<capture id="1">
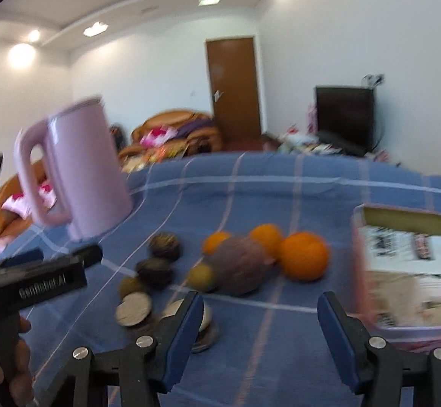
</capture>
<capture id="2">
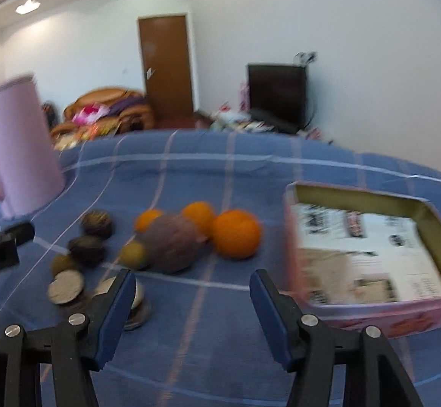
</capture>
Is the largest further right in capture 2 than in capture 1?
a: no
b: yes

a

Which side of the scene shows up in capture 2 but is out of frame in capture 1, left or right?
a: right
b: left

a

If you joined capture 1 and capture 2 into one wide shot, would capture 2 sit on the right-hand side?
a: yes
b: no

a

